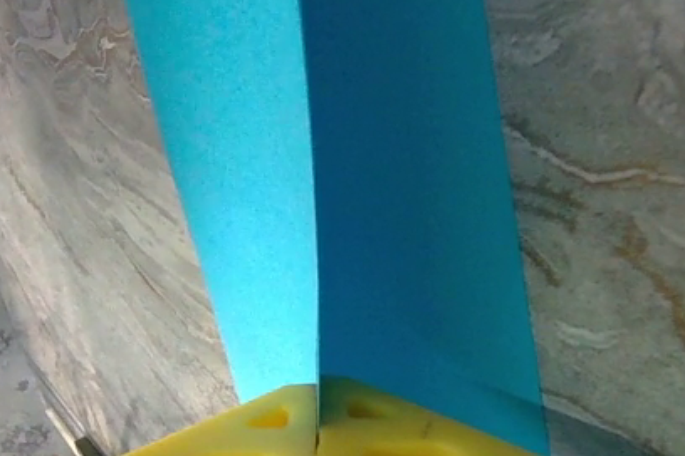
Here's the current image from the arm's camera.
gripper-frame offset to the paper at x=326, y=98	0.1 cm right; 4.4 cm up; 0.8 cm forward
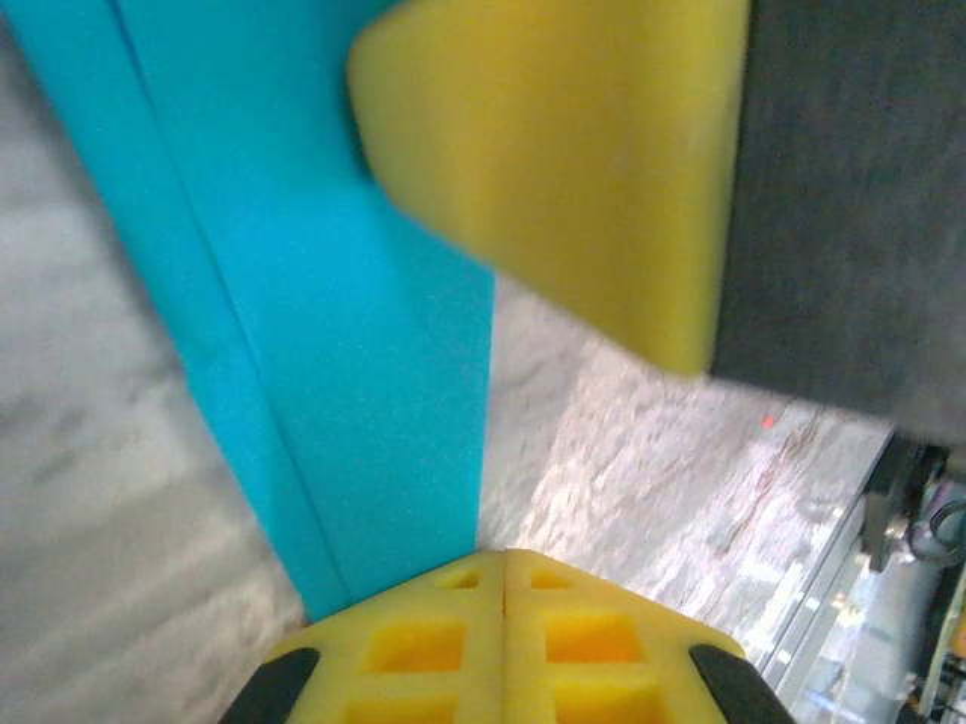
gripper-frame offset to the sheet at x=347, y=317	1.7 cm left; 4.8 cm up; 0.8 cm back
